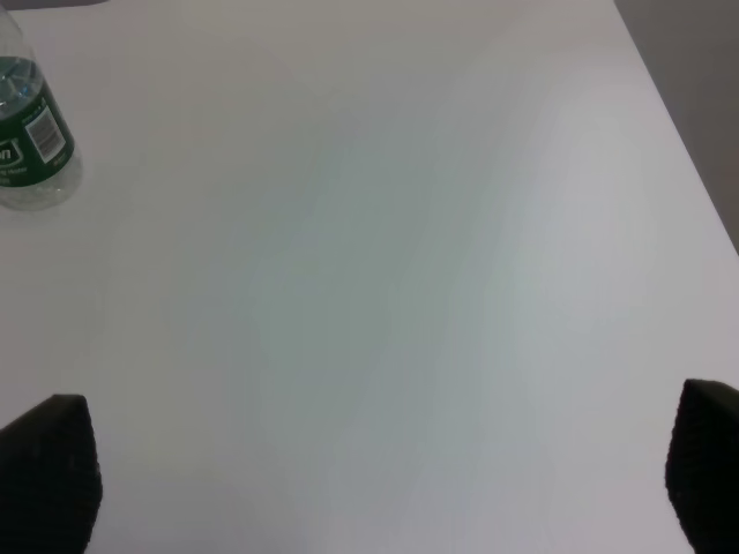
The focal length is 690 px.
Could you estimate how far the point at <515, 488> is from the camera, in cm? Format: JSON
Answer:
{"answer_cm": 34.5}
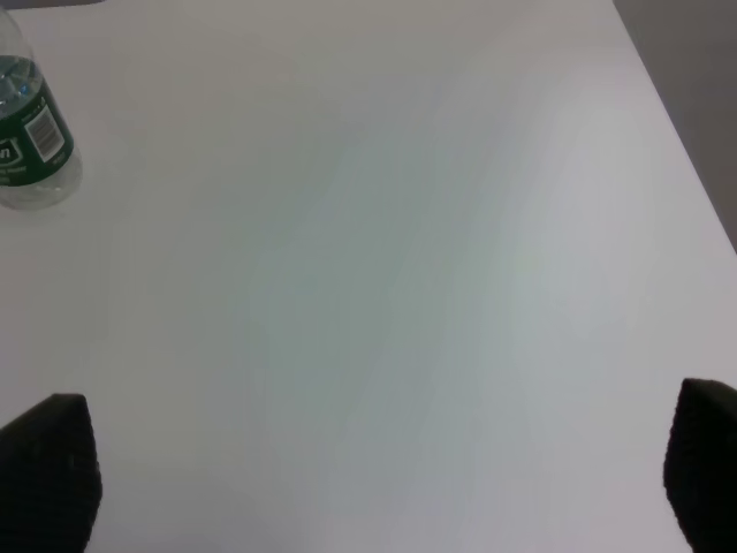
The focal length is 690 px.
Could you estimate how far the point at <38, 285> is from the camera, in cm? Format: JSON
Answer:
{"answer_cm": 41.5}
